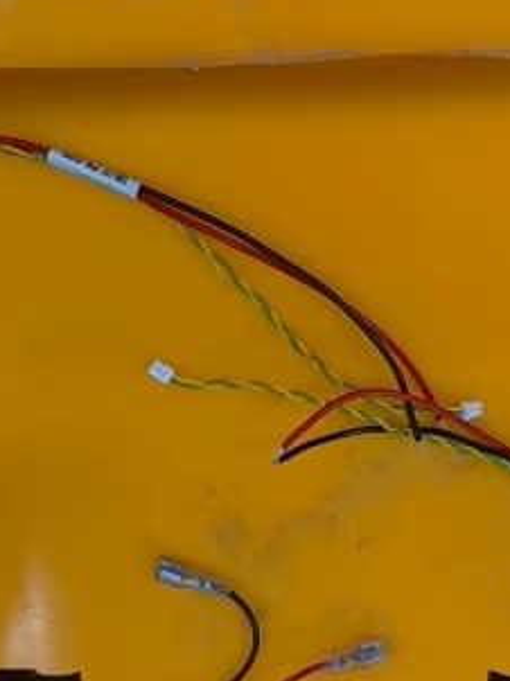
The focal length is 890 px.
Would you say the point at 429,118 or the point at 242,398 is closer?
the point at 429,118

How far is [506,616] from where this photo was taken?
262mm

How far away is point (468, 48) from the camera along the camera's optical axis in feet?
0.478

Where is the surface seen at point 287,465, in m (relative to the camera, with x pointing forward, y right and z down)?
(0.247, 0.009, 0.034)

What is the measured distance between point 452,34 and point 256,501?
14.7 centimetres

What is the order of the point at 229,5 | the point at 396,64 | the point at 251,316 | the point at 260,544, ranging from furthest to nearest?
the point at 260,544 > the point at 251,316 > the point at 396,64 > the point at 229,5

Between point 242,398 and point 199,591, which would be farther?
point 199,591

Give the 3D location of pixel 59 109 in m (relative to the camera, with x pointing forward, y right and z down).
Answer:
(0.215, -0.047, -0.056)

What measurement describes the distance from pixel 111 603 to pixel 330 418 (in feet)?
0.281

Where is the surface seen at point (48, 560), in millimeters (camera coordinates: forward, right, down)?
(260, -58, 62)

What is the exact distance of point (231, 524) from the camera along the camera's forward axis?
25.4cm

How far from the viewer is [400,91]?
21.0 centimetres

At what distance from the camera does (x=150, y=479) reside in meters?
0.250

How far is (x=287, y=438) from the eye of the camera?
0.801ft

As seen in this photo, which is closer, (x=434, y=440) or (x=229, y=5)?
(x=229, y=5)

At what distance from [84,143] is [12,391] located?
0.070 metres

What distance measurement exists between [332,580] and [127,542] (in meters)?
0.059

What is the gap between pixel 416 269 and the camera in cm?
22.6

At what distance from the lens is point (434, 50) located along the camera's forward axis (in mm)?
146

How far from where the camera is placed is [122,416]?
0.798ft

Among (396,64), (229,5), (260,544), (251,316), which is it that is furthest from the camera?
(260,544)

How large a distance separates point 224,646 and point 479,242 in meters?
0.139

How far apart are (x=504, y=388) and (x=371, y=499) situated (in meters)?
0.048
